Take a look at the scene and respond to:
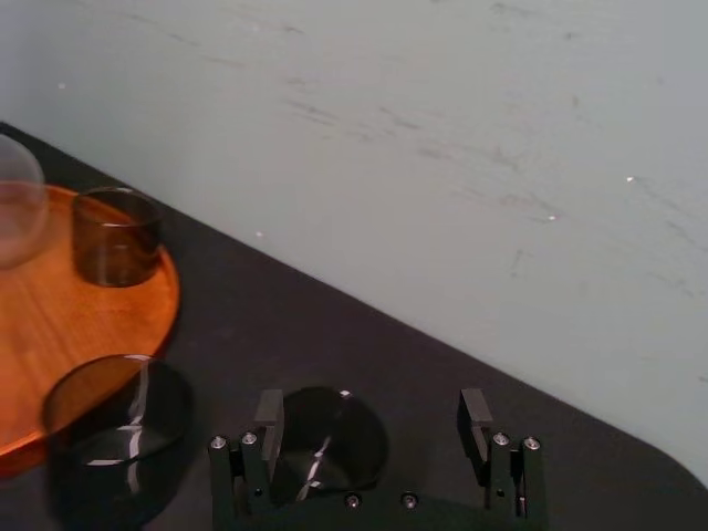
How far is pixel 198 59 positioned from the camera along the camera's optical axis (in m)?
0.440

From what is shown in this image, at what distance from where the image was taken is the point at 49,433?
0.634 feet

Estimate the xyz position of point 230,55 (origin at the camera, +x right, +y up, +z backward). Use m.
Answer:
(-0.124, 0.213, -0.426)

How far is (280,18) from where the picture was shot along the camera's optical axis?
39.6 cm

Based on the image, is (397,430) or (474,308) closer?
(397,430)

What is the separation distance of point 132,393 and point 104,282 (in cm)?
14.3

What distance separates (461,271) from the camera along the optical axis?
16.63 inches

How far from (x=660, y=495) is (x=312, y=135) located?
43.7 centimetres

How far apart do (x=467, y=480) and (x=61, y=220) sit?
0.420 meters

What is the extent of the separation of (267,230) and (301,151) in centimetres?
10.0

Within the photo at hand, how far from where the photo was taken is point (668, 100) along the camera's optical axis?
0.321 metres

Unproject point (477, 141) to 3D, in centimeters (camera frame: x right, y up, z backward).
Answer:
(10.4, 11.4, -37.6)

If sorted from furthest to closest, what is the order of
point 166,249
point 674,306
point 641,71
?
1. point 166,249
2. point 674,306
3. point 641,71

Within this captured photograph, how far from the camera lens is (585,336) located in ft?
1.328

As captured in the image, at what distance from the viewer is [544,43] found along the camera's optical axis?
0.333 meters

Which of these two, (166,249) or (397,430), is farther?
(166,249)

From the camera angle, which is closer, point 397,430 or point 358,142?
point 397,430

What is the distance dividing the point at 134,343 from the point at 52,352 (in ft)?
0.160

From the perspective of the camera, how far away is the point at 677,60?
1.019 ft

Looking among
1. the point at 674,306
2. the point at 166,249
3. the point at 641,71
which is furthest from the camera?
the point at 166,249

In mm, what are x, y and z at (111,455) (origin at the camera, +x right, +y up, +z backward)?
(-137, -103, -242)

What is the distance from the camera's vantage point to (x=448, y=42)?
0.356 m

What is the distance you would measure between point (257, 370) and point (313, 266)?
17.1cm
